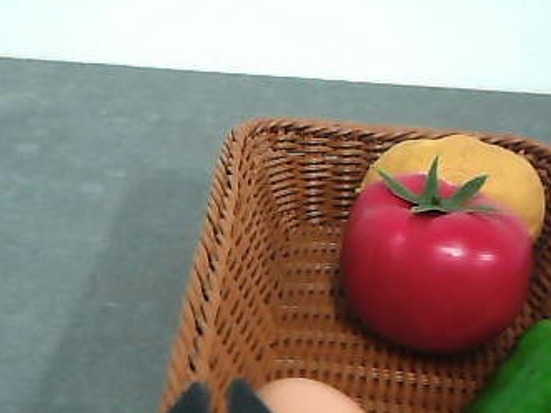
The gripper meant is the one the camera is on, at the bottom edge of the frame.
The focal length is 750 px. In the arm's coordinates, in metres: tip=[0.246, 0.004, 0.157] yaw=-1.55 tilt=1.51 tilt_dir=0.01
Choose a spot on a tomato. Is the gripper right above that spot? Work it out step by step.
Tomato: at (436, 265)
Where the gripper would land: below the picture
Gap right in the picture: about 0.090 m
Gap up in the picture: about 0.172 m
Picture right, in the arm's axes = (cos(yaw), sin(yaw)) = (cos(-1.55), sin(-1.55)) = (0.021, -1.000)
Picture up, in the arm's axes = (-sin(yaw), cos(yaw)) = (1.000, 0.021)
Move = gap right * picture right + gap up * picture up = 0.090 * (0.021, -1.000) + 0.172 * (1.000, 0.021) = (0.174, -0.086) m
New position = tip + move = (0.246, 0.004) + (0.174, -0.086) = (0.420, -0.082) m
Distance to move = sqrt(0.174^2 + (-0.086)^2) = 0.194 m
Lined up (within 0.02 m)? 0.194 >= 0.02, so no
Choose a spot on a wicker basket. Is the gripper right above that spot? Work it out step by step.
Wicker basket: at (257, 253)
Where the gripper would land: below the picture
Gap right in the picture: about 0.021 m
Gap up in the picture: about 0.228 m
Picture right, in the arm's axes = (cos(yaw), sin(yaw)) = (cos(-1.55), sin(-1.55)) = (0.021, -1.000)
Picture up, in the arm's axes = (-sin(yaw), cos(yaw)) = (1.000, 0.021)
Move = gap right * picture right + gap up * picture up = 0.021 * (0.021, -1.000) + 0.228 * (1.000, 0.021) = (0.228, -0.016) m
New position = tip + move = (0.246, 0.004) + (0.228, -0.016) = (0.474, -0.012) m
Distance to move = sqrt(0.228^2 + (-0.016)^2) = 0.229 m
Lined up (within 0.02 m)? 0.229 >= 0.02, so no
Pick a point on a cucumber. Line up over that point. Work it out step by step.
Cucumber: at (506, 407)
Where the gripper would land: below the picture
Gap right in the picture: about 0.107 m
Gap up in the picture: about 0.125 m
Picture right, in the arm's axes = (cos(yaw), sin(yaw)) = (cos(-1.55), sin(-1.55)) = (0.021, -1.000)
Picture up, in the arm's axes = (-sin(yaw), cos(yaw)) = (1.000, 0.021)
Move = gap right * picture right + gap up * picture up = 0.107 * (0.021, -1.000) + 0.125 * (1.000, 0.021) = (0.127, -0.104) m
New position = tip + move = (0.246, 0.004) + (0.127, -0.104) = (0.373, -0.100) m
Distance to move = sqrt(0.127^2 + (-0.104)^2) = 0.164 m
Already lined up (within 0.02 m)? 0.164 >= 0.02, so no
